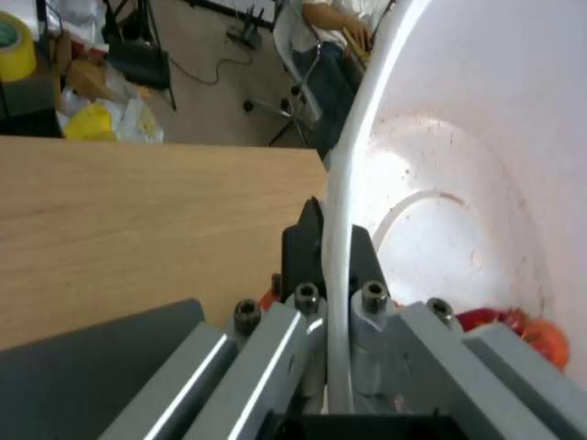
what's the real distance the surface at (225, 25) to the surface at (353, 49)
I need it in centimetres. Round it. About 163 cm
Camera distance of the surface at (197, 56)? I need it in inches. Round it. About 86 in
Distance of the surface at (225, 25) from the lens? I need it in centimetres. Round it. About 262 cm
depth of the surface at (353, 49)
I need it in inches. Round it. About 57 in
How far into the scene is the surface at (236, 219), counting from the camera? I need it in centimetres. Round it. About 59 cm
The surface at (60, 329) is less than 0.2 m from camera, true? No
